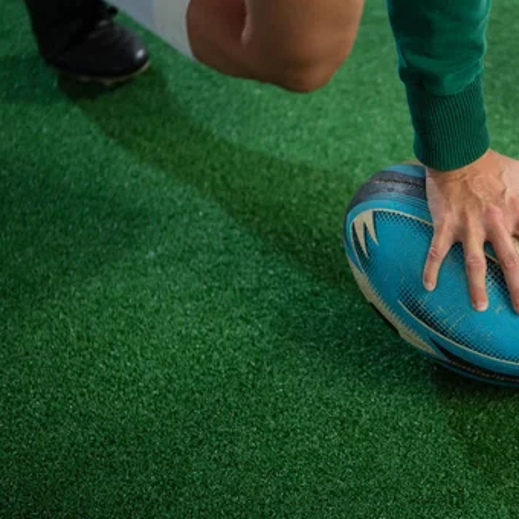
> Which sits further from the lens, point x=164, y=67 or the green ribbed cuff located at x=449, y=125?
Point x=164, y=67.
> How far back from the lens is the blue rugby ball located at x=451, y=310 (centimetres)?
119.8 centimetres.
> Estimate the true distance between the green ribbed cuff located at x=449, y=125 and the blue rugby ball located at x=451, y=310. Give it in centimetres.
16.3 centimetres.
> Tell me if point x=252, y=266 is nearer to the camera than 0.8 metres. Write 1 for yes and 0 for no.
0
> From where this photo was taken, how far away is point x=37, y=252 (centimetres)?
141.1 centimetres.
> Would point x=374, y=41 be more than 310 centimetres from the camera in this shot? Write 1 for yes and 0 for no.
0
